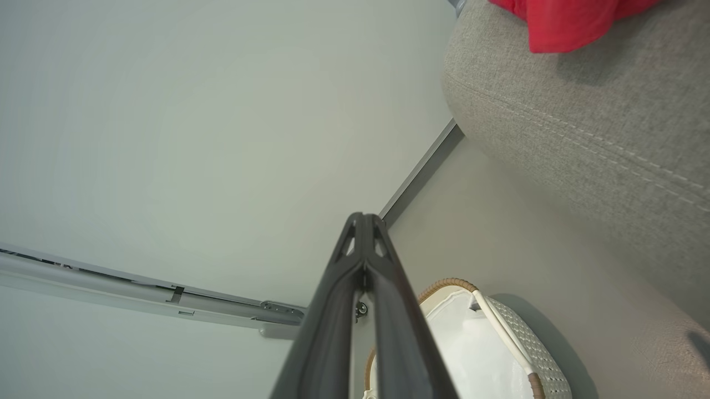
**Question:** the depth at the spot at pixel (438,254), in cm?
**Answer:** Roughly 65.2cm from the viewpoint.

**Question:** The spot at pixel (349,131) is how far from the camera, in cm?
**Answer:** It's about 63.3cm away.

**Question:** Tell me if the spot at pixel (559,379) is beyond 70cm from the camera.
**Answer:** No.

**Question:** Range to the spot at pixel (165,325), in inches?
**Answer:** Roughly 25.5in from the viewpoint.

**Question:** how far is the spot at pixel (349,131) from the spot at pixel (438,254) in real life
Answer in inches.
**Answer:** Roughly 14.2in in a straight line.

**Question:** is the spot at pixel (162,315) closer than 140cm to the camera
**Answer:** Yes.

